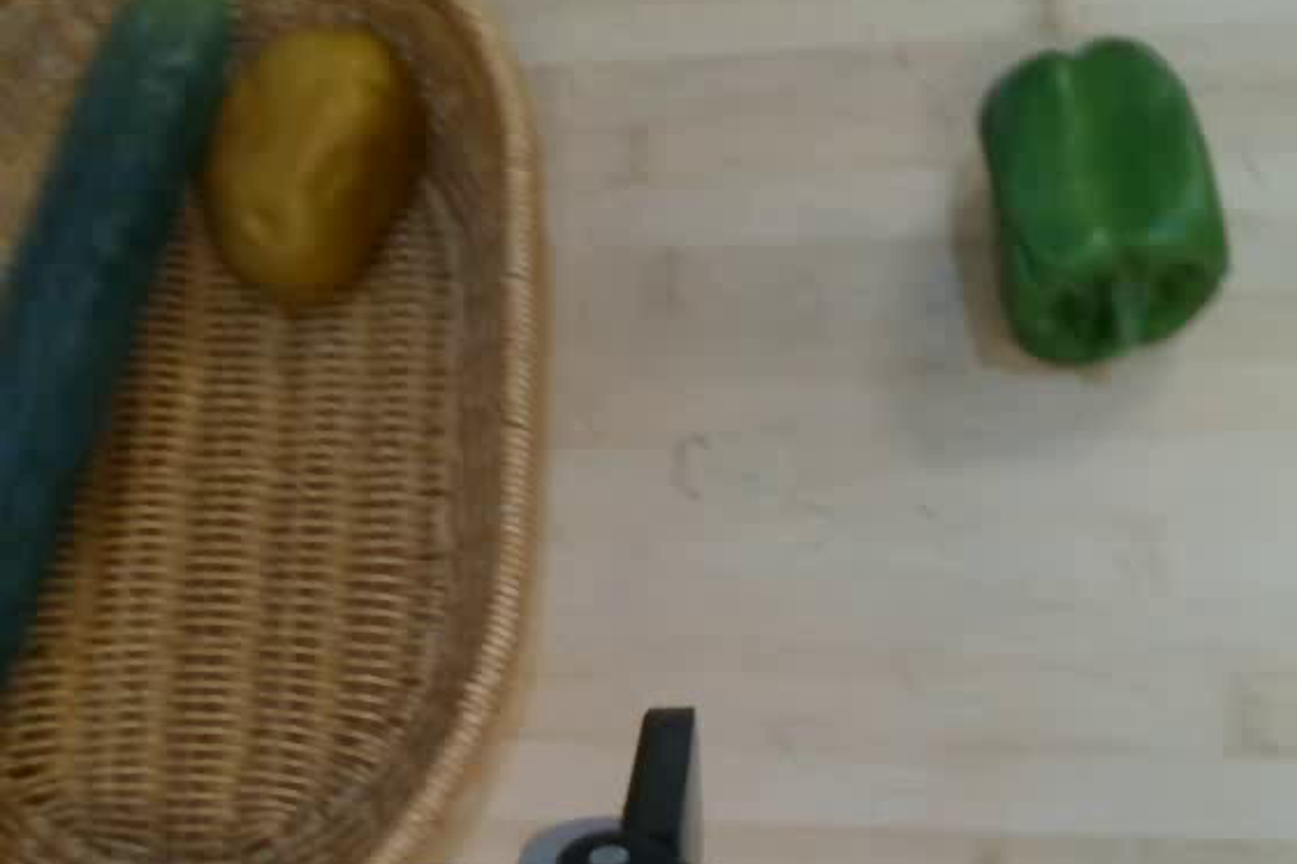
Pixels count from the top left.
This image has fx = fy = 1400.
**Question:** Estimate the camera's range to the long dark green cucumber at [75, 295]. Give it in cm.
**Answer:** 41.5 cm

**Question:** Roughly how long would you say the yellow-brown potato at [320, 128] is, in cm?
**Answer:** 8.9 cm

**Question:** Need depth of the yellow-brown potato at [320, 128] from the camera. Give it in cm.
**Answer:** 44.8 cm

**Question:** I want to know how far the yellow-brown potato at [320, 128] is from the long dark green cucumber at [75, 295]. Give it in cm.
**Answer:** 9.1 cm

